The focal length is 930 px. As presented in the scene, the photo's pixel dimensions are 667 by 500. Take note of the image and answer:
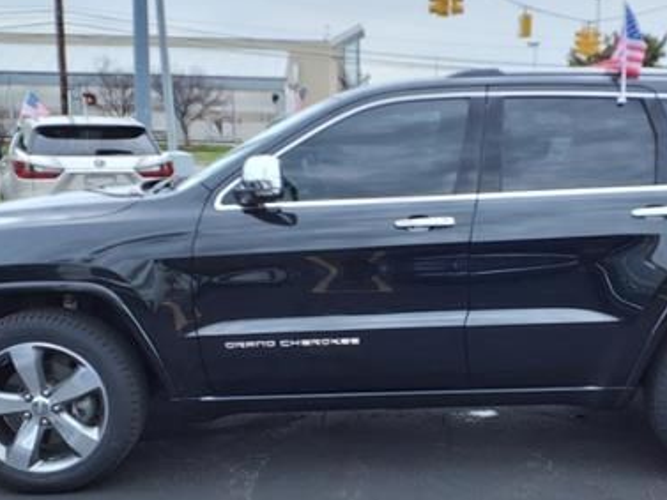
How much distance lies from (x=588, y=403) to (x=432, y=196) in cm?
117

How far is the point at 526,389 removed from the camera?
404 cm

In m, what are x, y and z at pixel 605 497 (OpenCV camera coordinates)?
(1.19, 1.09, 3.93)

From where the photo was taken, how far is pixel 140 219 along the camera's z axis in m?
4.00

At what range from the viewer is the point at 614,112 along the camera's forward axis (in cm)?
410

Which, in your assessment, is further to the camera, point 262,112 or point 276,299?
point 262,112

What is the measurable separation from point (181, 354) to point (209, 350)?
12 centimetres

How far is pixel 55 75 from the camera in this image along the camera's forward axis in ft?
265

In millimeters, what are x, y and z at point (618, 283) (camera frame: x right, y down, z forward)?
(1228, 143, 3910)

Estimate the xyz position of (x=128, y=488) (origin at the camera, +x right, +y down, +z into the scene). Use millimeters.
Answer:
(-917, 1071, 4190)

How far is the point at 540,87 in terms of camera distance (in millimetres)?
4143

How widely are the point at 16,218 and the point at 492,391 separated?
2188 mm

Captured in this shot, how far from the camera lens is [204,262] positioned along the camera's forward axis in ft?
12.9

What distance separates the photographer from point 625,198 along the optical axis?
396 cm

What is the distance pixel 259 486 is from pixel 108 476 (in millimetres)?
695

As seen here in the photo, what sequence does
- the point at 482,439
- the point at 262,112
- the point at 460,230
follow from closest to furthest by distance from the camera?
the point at 460,230, the point at 482,439, the point at 262,112

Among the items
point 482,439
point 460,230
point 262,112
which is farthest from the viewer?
point 262,112

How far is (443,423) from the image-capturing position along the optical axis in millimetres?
4953

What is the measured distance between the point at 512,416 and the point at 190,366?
196cm

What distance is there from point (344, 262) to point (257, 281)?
37 cm

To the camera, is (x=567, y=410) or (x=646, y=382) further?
(x=567, y=410)

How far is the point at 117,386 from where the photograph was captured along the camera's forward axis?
4.00 meters
